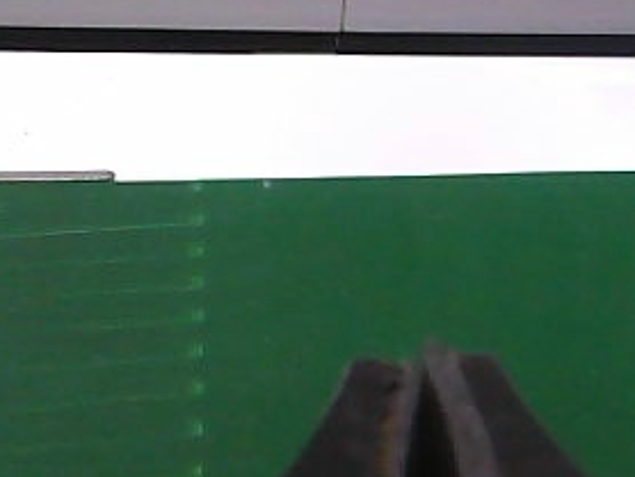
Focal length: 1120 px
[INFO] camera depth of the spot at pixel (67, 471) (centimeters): 32.8
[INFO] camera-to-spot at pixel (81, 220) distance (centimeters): 40.2
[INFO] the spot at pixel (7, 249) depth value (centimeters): 39.0
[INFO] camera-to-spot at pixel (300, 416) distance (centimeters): 34.4
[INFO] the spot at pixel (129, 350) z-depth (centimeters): 36.1
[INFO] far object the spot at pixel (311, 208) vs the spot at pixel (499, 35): spot at pixel (499, 35)
